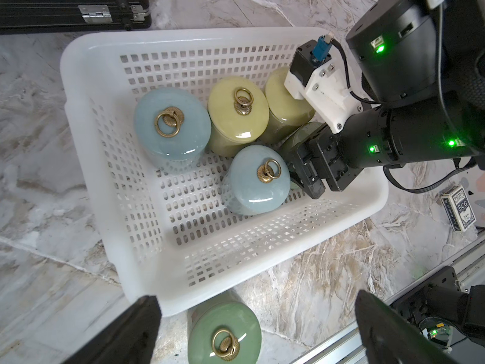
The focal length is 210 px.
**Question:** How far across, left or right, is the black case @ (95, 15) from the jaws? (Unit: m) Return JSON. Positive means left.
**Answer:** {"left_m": 0.215}

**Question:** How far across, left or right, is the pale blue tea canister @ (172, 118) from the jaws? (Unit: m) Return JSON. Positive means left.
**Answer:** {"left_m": 0.088}

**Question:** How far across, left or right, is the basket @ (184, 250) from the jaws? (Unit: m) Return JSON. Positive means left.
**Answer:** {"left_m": 0.104}

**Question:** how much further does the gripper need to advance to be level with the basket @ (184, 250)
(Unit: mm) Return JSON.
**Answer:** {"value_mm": 160}

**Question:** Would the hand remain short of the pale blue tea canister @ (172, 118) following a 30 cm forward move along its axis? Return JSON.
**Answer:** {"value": false}

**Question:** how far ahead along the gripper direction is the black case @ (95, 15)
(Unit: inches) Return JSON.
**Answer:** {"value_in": 10.8}

